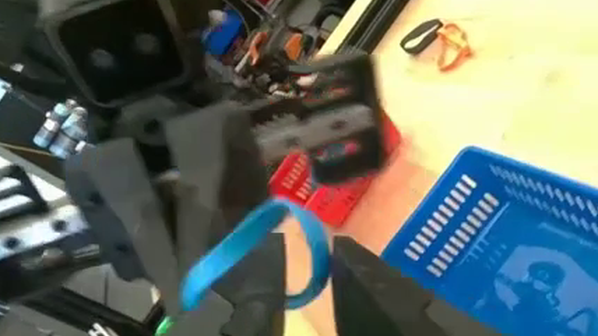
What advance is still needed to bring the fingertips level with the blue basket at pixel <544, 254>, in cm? roughly 17.2 cm
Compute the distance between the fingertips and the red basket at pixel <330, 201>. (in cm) roughly 37.8 cm
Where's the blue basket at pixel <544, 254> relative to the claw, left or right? right
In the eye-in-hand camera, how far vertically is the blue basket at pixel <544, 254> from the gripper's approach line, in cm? 10.2 cm down
